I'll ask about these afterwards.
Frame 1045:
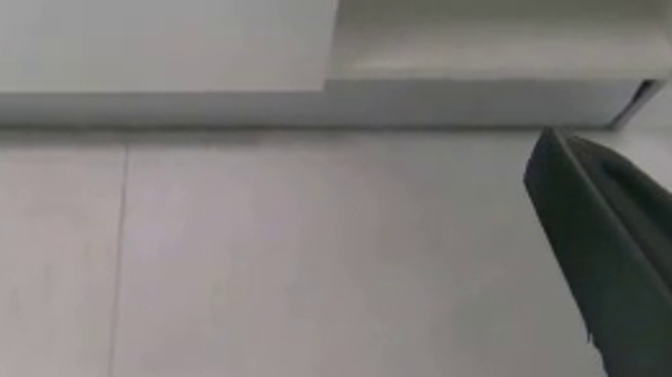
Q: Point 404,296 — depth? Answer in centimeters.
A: About 84 cm
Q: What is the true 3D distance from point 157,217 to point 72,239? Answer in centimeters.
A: About 9 cm
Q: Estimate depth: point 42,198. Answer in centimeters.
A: About 85 cm
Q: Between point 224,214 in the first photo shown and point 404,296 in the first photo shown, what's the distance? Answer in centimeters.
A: About 20 cm
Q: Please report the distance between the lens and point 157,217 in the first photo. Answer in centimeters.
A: About 86 cm
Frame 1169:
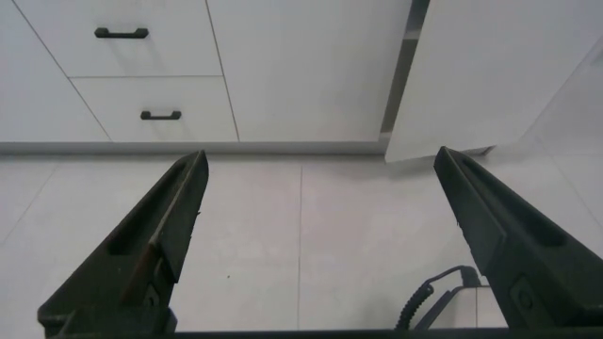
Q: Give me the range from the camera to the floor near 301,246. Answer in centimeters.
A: About 75 cm
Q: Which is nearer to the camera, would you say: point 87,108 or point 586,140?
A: Point 87,108
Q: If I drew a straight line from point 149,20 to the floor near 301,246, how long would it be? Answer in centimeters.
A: About 58 cm
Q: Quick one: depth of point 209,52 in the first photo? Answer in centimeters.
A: About 80 cm
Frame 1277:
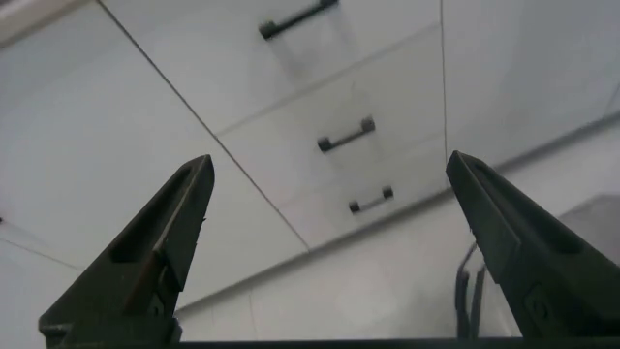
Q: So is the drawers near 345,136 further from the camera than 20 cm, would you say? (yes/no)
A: Yes
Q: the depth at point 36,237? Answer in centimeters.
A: About 48 cm
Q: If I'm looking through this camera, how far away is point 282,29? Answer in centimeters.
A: About 35 cm
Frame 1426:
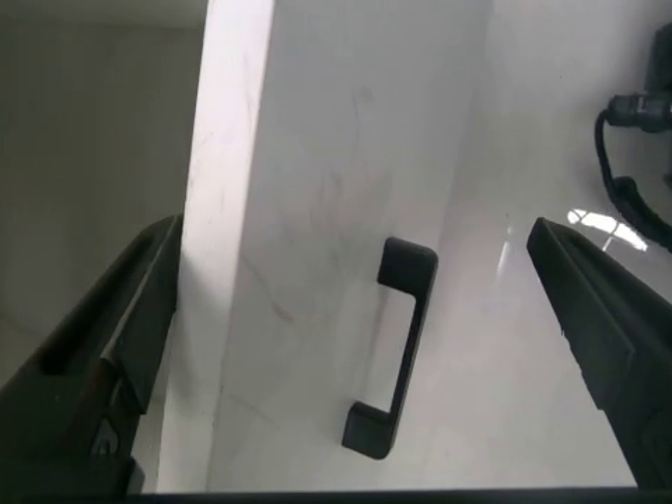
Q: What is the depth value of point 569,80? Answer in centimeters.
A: About 52 cm
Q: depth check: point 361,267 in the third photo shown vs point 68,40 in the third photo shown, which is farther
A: Point 361,267 in the third photo shown
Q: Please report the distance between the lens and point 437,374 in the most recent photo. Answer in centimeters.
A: About 61 cm
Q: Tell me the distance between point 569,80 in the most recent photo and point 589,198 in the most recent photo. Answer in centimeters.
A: About 14 cm
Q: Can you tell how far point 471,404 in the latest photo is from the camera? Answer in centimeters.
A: About 59 cm
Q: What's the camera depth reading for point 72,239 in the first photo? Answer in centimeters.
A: About 82 cm
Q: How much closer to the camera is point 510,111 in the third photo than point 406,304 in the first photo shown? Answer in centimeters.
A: 25 cm
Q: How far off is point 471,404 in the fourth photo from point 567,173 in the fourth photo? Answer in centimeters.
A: About 31 cm
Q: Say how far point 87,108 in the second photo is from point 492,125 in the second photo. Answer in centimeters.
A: About 102 cm
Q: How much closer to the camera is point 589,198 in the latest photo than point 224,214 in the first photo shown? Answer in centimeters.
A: 35 cm
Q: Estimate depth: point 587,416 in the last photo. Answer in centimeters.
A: About 54 cm
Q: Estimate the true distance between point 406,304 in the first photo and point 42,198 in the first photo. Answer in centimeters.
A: About 39 cm
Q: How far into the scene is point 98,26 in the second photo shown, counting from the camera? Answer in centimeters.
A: About 59 cm
